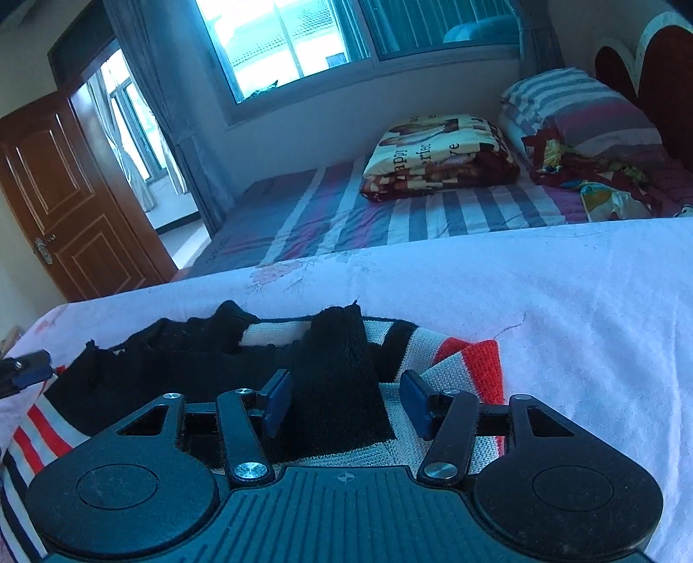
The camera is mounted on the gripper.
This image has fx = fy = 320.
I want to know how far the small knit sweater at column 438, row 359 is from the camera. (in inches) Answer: 6.1
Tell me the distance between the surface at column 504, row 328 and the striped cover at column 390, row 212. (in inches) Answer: 31.5
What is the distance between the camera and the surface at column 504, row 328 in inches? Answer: 6.6
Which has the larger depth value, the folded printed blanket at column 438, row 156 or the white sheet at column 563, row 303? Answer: folded printed blanket
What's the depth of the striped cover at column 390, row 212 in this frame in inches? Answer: 36.2
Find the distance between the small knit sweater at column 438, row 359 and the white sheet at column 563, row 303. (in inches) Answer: 3.6
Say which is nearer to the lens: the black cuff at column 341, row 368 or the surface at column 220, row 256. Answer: black cuff at column 341, row 368
